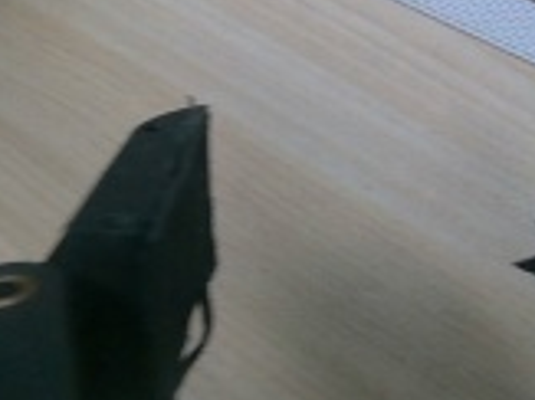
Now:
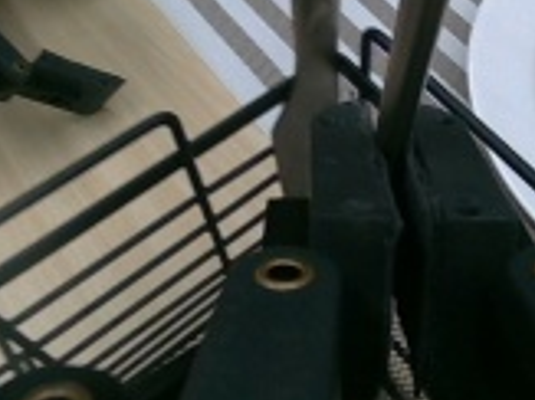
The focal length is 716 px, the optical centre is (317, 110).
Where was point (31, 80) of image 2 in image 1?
moved
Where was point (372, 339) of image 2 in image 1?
on the gripper
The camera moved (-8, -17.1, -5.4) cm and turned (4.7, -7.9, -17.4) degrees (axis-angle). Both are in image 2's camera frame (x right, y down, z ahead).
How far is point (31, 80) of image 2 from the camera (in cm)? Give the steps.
Match in image 1: it moved, so can't triangulate
Estimated depth ≈ 28.7 cm
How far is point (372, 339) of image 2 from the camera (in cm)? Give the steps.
Match in image 1: it moves with the camera, so can't triangulate
Estimated depth ≈ 7.7 cm
